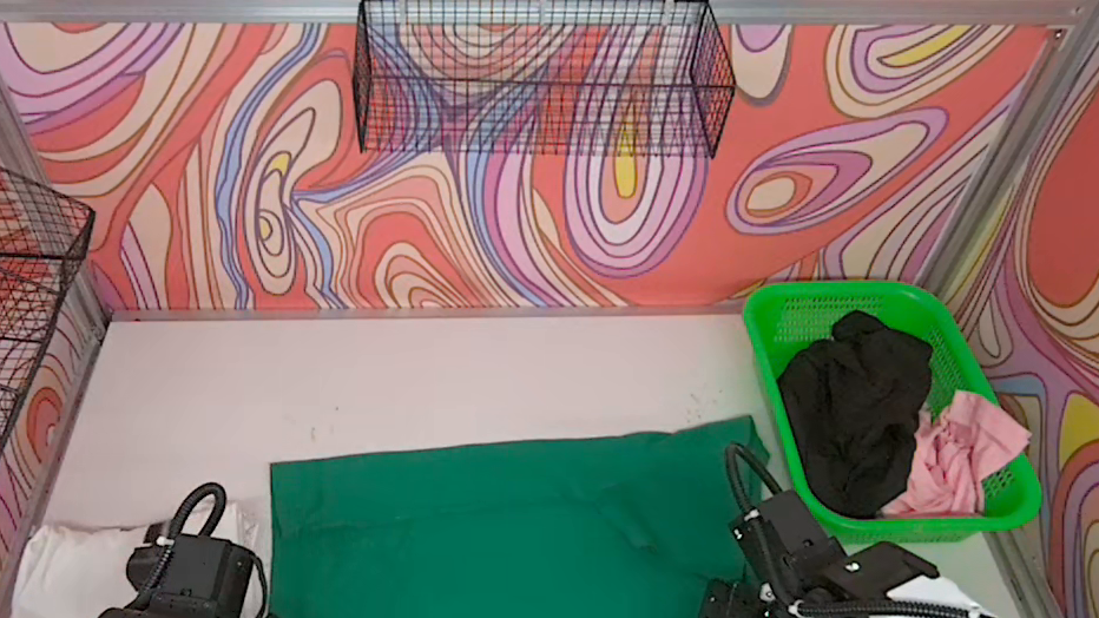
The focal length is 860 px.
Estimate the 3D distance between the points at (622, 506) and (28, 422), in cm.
75.0
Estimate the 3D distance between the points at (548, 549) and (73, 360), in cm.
73.8
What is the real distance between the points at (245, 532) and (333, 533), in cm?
9.9
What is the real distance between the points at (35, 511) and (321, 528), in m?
0.375
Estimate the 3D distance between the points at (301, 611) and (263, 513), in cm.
14.5
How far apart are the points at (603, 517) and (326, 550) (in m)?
0.326
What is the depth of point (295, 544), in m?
0.993
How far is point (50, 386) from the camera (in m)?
1.166
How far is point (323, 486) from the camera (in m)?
1.041
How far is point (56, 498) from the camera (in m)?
1.040
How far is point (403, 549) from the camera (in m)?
0.991
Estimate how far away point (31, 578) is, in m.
0.906
